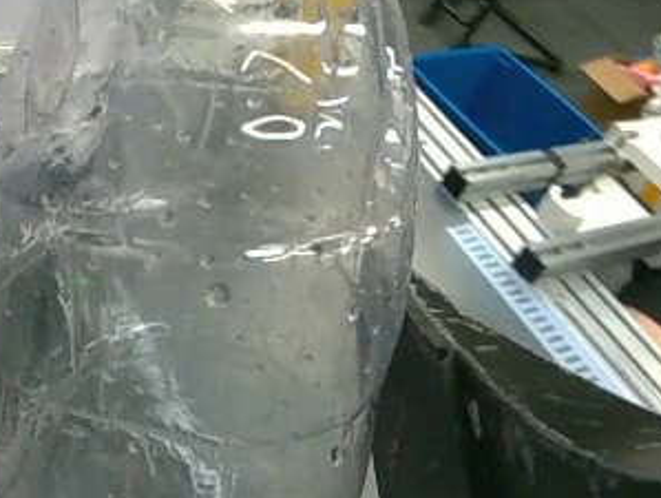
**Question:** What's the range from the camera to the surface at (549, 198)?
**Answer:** ~37 inches

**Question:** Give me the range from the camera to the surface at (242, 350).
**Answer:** ~4 inches

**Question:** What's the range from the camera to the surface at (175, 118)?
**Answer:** ~3 inches

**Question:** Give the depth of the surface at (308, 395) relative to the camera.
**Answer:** ~4 inches

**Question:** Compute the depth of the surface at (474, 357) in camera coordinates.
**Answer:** ~4 inches

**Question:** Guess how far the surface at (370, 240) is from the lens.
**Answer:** ~4 inches

